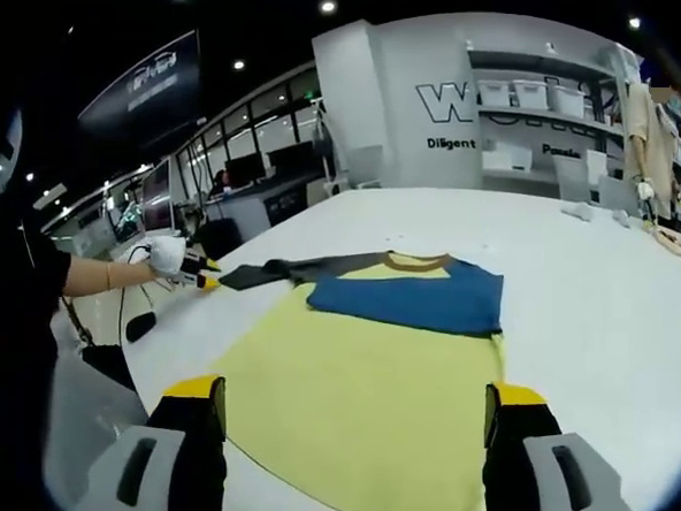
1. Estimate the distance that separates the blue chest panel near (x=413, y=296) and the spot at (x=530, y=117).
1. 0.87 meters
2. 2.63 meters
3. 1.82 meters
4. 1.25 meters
2
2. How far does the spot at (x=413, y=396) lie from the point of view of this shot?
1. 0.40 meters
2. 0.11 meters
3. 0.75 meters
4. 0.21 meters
4
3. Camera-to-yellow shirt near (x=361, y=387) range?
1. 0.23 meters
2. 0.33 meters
1
